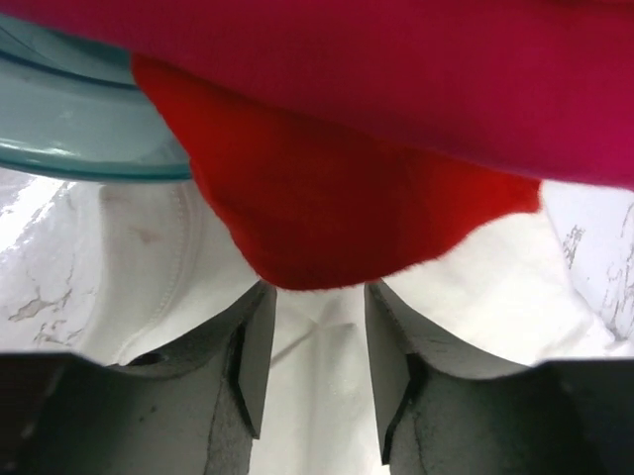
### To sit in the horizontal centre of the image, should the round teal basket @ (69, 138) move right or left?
Right.

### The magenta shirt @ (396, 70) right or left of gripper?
Right.

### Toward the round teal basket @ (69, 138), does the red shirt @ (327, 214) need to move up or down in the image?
Up.

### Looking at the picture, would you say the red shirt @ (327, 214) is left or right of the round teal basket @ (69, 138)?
Right.

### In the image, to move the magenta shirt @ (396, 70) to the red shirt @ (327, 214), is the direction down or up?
Down.

